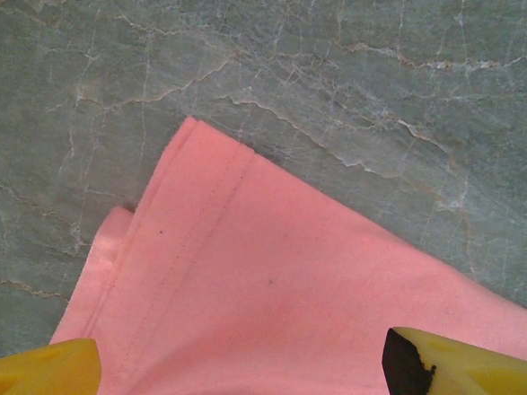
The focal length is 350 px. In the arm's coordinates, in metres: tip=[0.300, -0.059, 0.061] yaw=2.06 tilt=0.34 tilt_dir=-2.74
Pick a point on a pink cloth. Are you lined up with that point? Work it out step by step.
Pink cloth: at (238, 304)
Where the gripper would land: (237, 289)
Gap right in the image: about 0.000 m
Gap up in the image: about -0.006 m
Image right, in the arm's axes = (cos(yaw), sin(yaw)) = (cos(2.06), sin(2.06)) = (-0.470, 0.883)
Image up, in the arm's axes = (-sin(yaw), cos(yaw)) = (-0.883, -0.470)
Move = gap right * image right + gap up * image up = 0.000 * (-0.470, 0.883) + (-0.006) * (-0.883, -0.470) = (0.005, 0.003) m
Goal = tip + move = (0.300, -0.059) + (0.005, 0.003) = (0.305, -0.056) m
Length of the move = sqrt(0.005^2 + 0.003^2) = 0.006 m
Lined up (within 0.02 m)? 0.006 < 0.02, so yes
